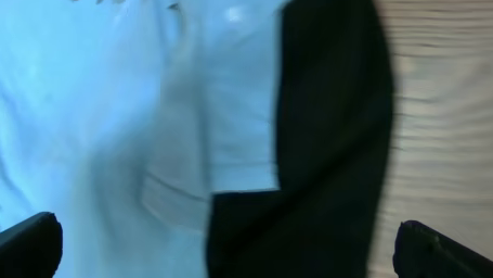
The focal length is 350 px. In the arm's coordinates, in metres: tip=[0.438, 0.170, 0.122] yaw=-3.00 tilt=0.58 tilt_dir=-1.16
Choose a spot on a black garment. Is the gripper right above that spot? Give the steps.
Black garment: at (290, 234)
Going straight down, the gripper lands at: (261, 188)
Gap right in the image ≈ 0.016 m
Gap up in the image ≈ -0.028 m
Image right, in the arm's axes = (cos(yaw), sin(yaw)) = (cos(-3.00), sin(-3.00)) = (-0.990, -0.141)
Image up, in the arm's axes = (-sin(yaw), cos(yaw)) = (0.141, -0.990)
Move = gap right · image right + gap up · image up = 0.016 · (-0.990, -0.141) + (-0.028) · (0.141, -0.990) = (-0.020, 0.025) m
New position = tip + move = (0.438, 0.170) + (-0.020, 0.025) = (0.418, 0.195) m
Length of the move = √((-0.020)² + 0.025²) = 0.032 m
Lined up (within 0.02 m)? 0.032 ≥ 0.02, so no
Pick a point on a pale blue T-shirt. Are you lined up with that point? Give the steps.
Pale blue T-shirt: at (98, 74)
Going straight down, the gripper lands at: (261, 188)
Gap right in the image ≈ -0.101 m
Gap up in the image ≈ 0.066 m
Image right, in the arm's axes = (cos(yaw), sin(yaw)) = (cos(-3.00), sin(-3.00)) = (-0.990, -0.141)
Image up, in the arm's axes = (-sin(yaw), cos(yaw)) = (0.141, -0.990)
Move = gap right · image right + gap up · image up = -0.101 · (-0.990, -0.141) + 0.066 · (0.141, -0.990) = (0.109, -0.051) m
New position = tip + move = (0.438, 0.170) + (0.109, -0.051) = (0.547, 0.119) m
Length of the move = √(0.109² + (-0.051)²) = 0.120 m
Lined up (within 0.02 m)? 0.120 ≥ 0.02, so no
